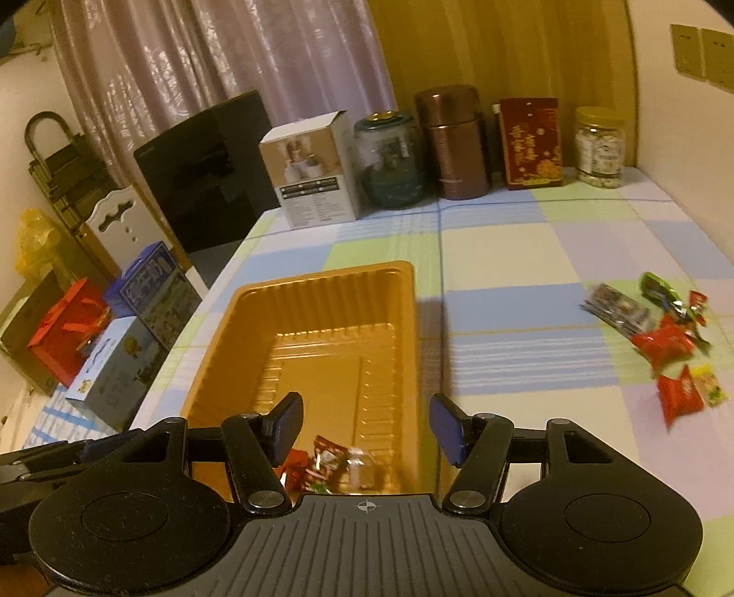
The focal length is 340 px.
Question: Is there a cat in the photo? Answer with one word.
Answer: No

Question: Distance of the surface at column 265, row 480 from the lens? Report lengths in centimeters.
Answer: 6.5 centimetres.

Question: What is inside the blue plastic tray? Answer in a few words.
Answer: The tray is orange-yellow, holding small wrapped items.

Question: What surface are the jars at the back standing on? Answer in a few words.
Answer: A table with a pastel checked covering

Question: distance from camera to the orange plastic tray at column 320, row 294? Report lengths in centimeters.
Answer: 38.6 centimetres.

